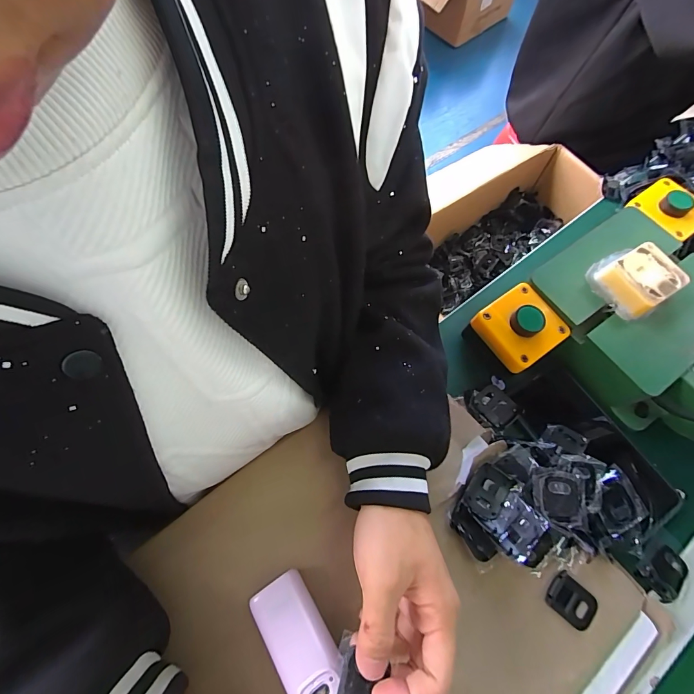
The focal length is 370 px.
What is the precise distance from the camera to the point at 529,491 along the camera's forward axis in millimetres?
315

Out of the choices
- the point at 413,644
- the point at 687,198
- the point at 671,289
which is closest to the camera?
the point at 413,644

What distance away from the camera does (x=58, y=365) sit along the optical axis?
0.15 m

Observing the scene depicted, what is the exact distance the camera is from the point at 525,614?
0.30 m

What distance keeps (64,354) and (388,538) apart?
204 mm

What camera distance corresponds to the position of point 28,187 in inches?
4.41

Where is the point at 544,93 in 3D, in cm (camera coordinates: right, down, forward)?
(41.2, -52.9, 76.3)

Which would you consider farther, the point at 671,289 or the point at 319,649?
the point at 671,289

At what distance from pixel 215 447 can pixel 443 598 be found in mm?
183

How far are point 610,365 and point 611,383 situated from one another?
21mm

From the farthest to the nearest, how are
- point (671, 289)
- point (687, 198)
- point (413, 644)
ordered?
1. point (687, 198)
2. point (671, 289)
3. point (413, 644)

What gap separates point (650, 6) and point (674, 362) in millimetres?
558

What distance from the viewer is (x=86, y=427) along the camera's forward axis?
176 mm

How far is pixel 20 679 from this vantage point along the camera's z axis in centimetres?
21.5

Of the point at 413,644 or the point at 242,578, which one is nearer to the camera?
the point at 413,644

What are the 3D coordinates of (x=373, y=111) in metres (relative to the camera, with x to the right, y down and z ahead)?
(0.016, -0.139, 0.216)

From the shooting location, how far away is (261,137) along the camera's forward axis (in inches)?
6.58

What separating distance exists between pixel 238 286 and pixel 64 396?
0.09 metres

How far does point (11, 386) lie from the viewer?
0.15 metres

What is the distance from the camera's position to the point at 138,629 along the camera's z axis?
0.26 m

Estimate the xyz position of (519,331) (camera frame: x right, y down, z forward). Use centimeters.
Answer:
(16.2, -1.5, 34.2)

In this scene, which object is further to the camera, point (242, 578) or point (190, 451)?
point (242, 578)

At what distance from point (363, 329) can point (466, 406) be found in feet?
0.47
